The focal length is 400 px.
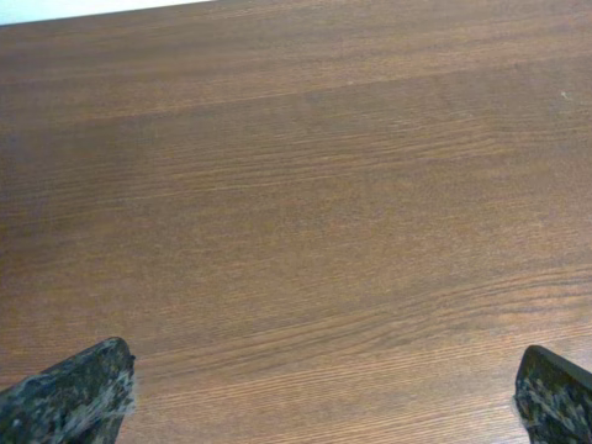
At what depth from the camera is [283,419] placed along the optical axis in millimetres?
334

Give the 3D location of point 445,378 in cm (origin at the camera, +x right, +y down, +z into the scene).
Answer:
(12.9, 13.5, 33.3)

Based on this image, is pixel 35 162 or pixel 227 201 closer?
pixel 227 201

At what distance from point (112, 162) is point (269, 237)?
183mm

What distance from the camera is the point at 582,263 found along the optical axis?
1.168ft

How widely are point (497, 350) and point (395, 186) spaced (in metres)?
0.178

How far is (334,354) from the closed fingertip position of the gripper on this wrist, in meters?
0.267

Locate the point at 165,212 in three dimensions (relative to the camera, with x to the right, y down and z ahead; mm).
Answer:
(-126, -9, 404)

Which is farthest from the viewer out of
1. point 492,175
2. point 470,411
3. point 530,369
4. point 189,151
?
point 189,151

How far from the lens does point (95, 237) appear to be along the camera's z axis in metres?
0.400

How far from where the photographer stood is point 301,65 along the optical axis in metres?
0.452

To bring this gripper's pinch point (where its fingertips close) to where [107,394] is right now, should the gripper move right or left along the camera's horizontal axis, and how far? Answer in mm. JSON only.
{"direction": "left", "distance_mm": 47}

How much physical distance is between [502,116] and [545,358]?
399 mm

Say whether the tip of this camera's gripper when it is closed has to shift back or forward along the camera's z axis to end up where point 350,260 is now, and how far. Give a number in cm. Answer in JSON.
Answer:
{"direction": "forward", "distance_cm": 27.9}

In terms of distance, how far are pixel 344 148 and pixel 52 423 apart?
14.63 inches

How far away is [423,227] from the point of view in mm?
379

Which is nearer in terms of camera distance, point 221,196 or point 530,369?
point 530,369

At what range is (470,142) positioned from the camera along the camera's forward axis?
0.407 meters

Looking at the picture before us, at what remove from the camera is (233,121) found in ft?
1.422

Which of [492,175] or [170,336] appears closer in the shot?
[170,336]

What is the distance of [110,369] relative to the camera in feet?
0.290

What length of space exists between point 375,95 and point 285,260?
207 millimetres

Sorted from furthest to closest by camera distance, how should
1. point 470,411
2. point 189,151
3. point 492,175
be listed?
point 189,151 > point 492,175 > point 470,411

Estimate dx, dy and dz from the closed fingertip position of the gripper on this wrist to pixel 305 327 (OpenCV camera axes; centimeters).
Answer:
(0.1, 6.0, 26.2)

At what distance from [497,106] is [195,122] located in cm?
32.7

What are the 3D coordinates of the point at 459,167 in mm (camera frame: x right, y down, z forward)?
(168, -57, 398)

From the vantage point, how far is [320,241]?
15.07 inches
